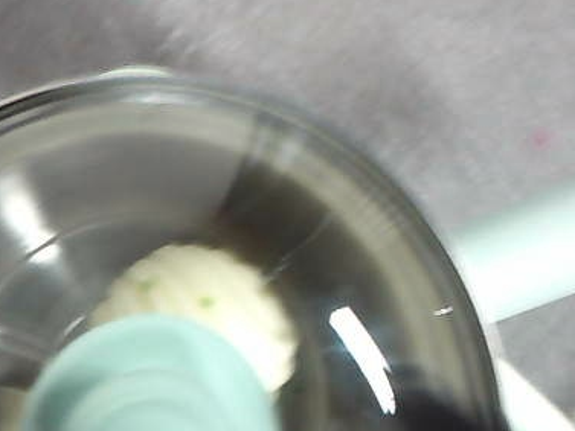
Q: Which way is the lid at (95, 204) from the hand, and how far along each of the hand's axes? (in cm) Roughly is fine. Use a full sentence.
A: My fingers reach the lid at (95, 204) once I move 2 centimeters to the left, 2 centimeters up and 5 centimeters forward.
